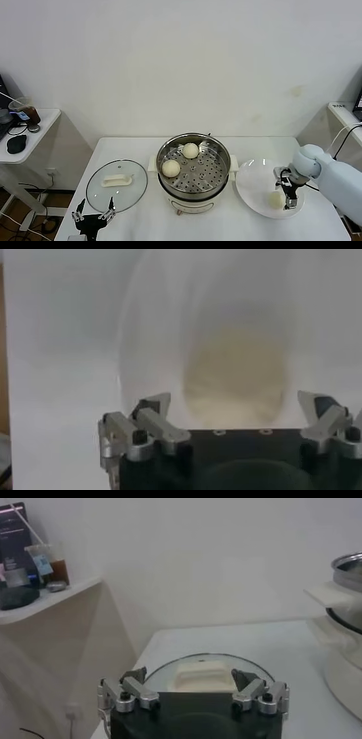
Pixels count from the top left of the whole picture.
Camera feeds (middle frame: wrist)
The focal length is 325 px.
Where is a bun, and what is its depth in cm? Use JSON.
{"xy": [236, 377], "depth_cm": 25.4}
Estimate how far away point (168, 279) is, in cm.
23.8
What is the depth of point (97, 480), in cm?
26.2
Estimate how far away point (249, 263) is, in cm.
24.3
